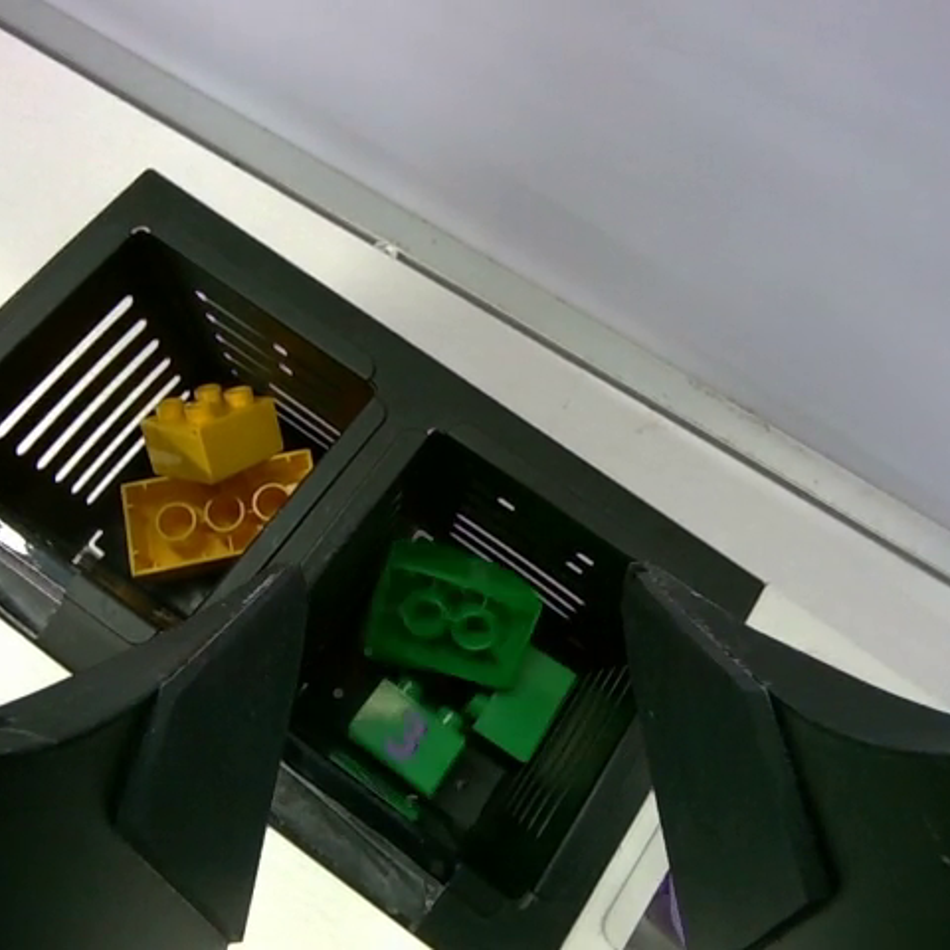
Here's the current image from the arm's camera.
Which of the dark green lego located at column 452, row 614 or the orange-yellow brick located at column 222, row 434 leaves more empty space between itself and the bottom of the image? The orange-yellow brick
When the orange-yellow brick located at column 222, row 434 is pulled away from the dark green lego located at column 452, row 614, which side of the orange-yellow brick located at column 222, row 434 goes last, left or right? Right
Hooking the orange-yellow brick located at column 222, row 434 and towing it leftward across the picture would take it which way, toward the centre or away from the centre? Away from the centre
